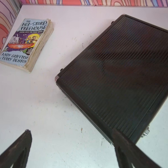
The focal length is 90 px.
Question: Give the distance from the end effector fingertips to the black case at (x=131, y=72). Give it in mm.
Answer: roughly 201 mm

